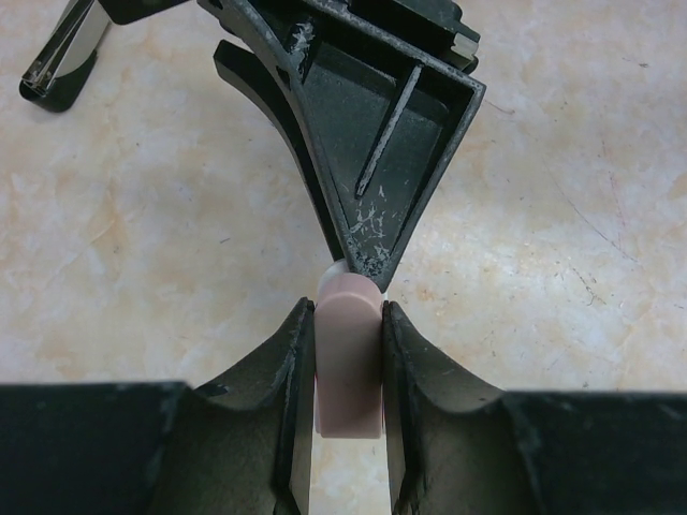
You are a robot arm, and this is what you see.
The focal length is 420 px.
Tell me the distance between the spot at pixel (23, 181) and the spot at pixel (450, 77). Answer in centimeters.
34.8 centimeters.
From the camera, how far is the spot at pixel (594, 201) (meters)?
0.313 meters.
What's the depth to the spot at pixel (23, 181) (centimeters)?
32.8 centimeters.
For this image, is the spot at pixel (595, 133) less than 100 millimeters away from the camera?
No.
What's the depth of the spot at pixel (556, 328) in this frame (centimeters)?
29.3 centimeters.
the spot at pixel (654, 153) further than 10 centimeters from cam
Yes.
